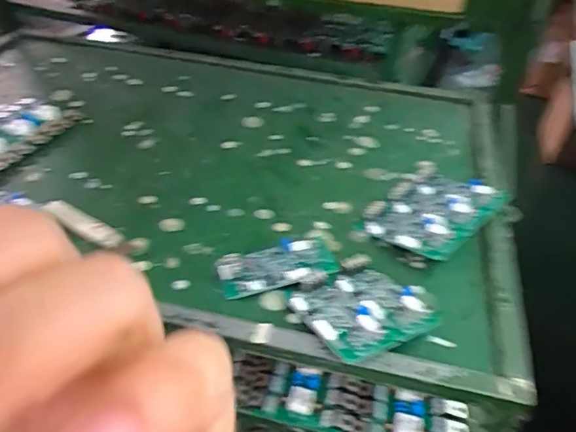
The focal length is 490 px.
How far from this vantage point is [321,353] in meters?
0.405

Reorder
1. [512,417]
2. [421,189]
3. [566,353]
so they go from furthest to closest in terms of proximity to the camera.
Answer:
1. [566,353]
2. [421,189]
3. [512,417]

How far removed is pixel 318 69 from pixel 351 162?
0.284 meters

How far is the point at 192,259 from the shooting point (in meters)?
0.496

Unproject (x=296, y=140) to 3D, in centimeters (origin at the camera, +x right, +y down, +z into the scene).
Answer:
(1.1, -10.4, 67.6)

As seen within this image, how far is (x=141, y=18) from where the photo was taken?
3.151 feet

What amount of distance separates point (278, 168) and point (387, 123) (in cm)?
19.6

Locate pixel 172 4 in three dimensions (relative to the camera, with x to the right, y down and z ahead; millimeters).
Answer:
(-213, -391, 911)

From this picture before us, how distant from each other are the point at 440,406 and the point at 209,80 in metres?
0.593

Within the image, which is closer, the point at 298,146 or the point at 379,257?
the point at 379,257

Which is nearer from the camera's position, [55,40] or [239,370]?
[239,370]

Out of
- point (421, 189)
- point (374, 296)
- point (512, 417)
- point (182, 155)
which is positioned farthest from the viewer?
point (182, 155)

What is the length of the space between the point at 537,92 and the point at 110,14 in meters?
1.872

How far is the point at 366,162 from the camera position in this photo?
25.43 inches

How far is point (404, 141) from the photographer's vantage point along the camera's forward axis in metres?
0.677

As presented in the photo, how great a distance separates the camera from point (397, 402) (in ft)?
1.605

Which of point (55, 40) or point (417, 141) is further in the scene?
point (55, 40)

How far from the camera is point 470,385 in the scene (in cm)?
38.1

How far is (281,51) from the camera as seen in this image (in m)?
0.891

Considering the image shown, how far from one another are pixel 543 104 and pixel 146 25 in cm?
186.4

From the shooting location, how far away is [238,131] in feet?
2.246

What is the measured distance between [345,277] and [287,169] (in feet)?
0.654

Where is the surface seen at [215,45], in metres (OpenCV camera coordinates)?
(-0.138, -0.322, 0.930)
